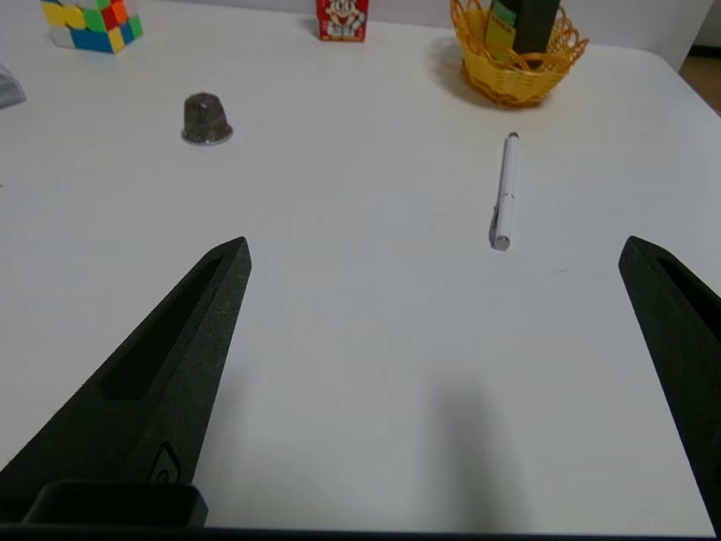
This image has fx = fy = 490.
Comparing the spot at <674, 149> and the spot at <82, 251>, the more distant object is the spot at <674, 149>.
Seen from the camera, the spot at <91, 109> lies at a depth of 15.3 in.
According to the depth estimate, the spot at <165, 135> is 14.2 in from the camera.
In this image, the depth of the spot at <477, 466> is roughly 7.2 in.
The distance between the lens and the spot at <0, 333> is 8.9 in.
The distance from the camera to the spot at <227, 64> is 18.2 in.
